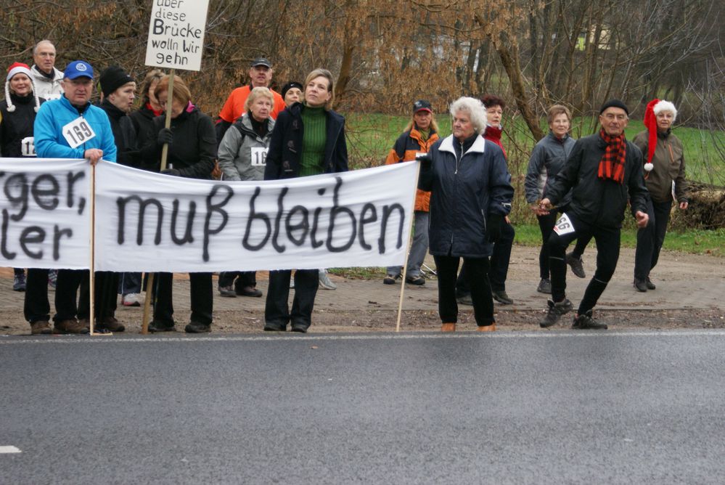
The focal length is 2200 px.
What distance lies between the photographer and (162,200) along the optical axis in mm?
17031

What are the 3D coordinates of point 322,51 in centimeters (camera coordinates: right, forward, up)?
(-67, 3719, 322)

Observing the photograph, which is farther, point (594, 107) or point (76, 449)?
point (594, 107)

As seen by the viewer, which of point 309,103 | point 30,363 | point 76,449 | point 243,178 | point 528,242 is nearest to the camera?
point 76,449

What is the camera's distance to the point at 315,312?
20766 millimetres

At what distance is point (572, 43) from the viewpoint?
4587 centimetres

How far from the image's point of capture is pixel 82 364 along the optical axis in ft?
45.9

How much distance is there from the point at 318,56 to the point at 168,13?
2017 cm

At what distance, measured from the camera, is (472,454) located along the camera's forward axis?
10.9m

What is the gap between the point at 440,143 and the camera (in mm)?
17781

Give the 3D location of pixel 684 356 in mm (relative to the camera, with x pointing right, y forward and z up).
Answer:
(2393, 16344, -849)

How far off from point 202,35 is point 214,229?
1525 mm

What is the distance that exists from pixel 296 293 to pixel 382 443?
22.2ft

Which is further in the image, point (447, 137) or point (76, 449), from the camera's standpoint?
point (447, 137)

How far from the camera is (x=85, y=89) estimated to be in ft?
53.2

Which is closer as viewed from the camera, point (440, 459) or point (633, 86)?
point (440, 459)

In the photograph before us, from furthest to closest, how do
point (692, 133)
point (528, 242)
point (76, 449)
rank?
point (692, 133), point (528, 242), point (76, 449)

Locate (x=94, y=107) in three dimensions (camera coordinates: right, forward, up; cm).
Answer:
(-198, 1628, 100)

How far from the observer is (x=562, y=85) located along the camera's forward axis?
47.8 metres

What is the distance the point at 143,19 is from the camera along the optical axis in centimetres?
3478

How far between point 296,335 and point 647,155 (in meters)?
9.51

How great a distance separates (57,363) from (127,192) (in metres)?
3.00

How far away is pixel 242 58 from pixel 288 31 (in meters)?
0.90
